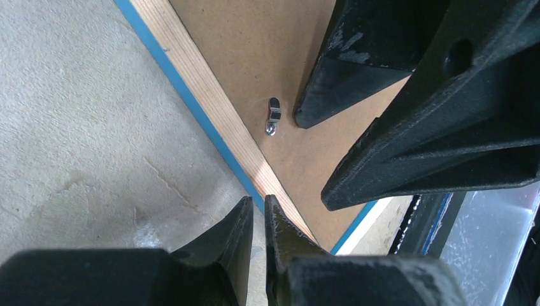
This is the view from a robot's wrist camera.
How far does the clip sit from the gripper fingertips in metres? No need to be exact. 0.05 metres
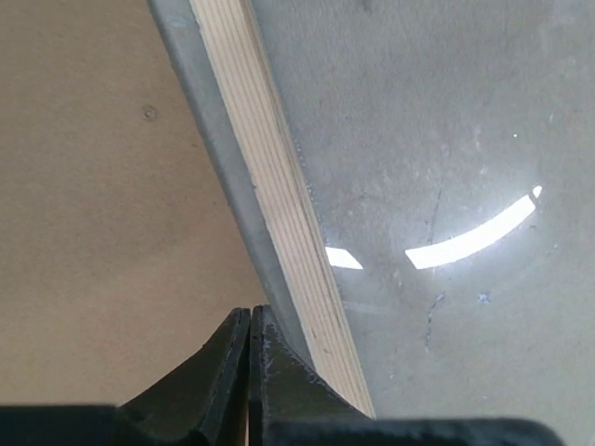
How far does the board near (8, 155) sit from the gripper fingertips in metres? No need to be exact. 0.10 metres
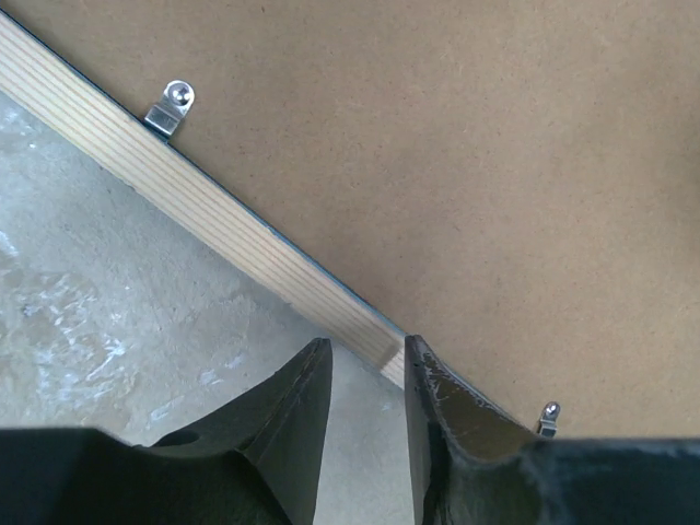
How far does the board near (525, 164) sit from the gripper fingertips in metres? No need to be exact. 0.08 metres
